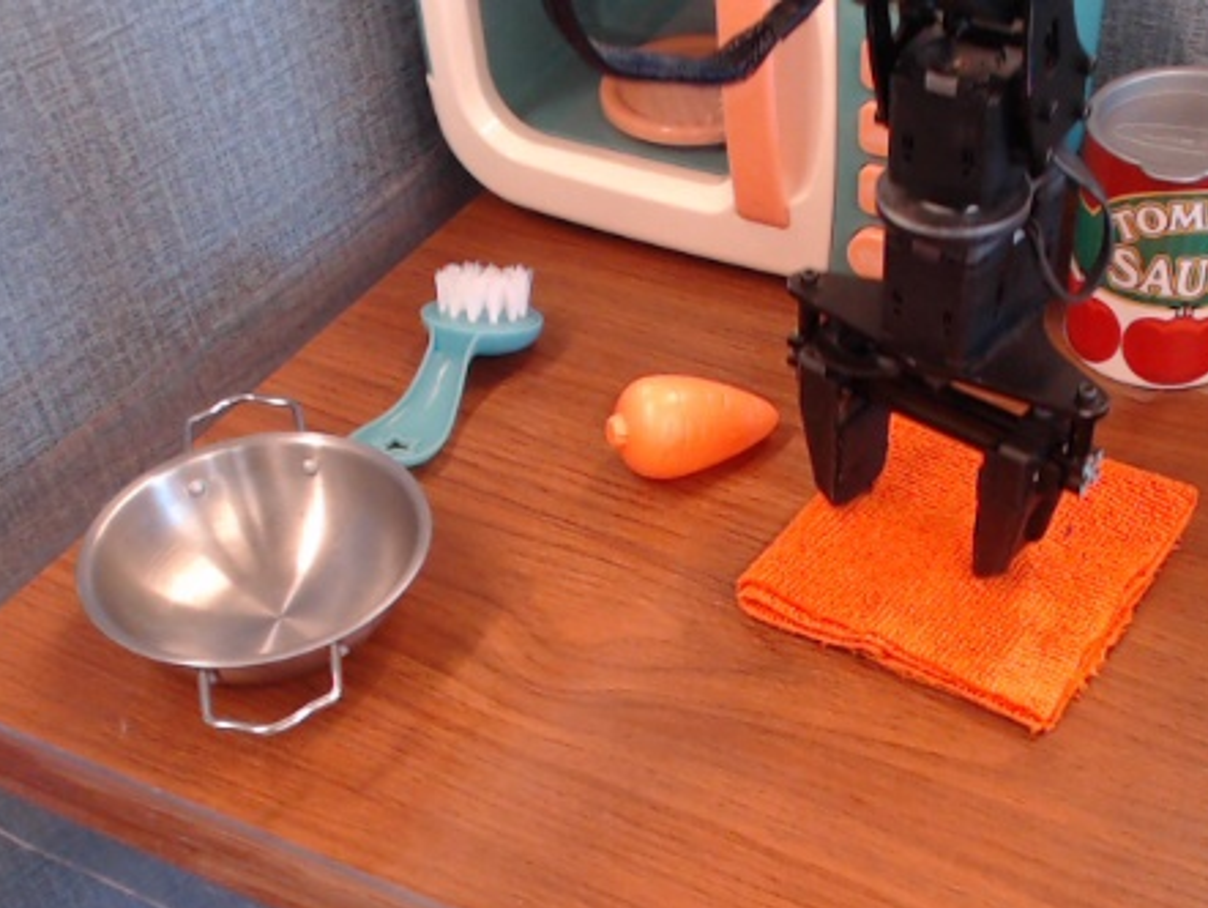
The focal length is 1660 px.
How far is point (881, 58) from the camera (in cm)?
40.4
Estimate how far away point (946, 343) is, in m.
0.442
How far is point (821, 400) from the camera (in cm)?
48.3
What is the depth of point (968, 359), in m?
0.444
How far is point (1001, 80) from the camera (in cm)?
39.2
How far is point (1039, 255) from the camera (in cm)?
44.9
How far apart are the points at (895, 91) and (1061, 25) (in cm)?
4.2
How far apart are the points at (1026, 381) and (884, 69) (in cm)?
8.8
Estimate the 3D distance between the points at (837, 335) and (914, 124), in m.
0.082
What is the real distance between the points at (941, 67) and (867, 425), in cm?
12.6
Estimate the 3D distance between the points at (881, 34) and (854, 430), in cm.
12.7
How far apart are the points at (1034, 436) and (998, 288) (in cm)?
4.0
